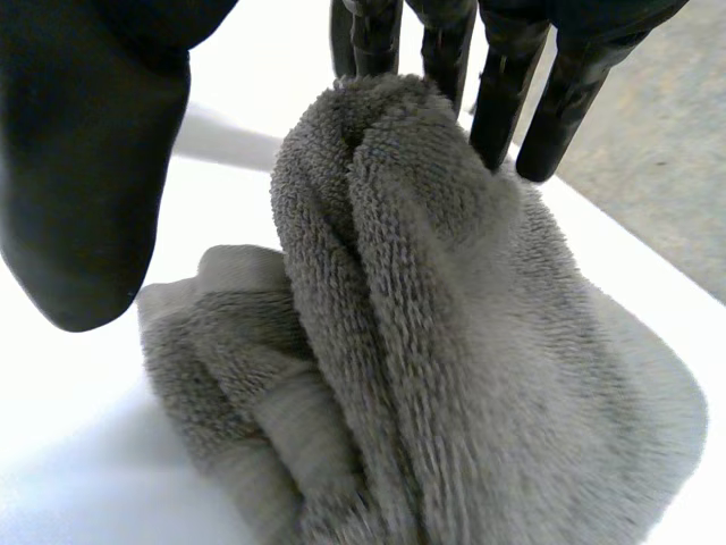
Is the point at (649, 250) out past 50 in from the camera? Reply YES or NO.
NO.

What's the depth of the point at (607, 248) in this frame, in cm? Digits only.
57.4

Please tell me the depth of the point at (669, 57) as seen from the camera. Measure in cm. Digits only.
63.1

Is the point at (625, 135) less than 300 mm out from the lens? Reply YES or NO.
NO.

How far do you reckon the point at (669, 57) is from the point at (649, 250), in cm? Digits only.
27.6

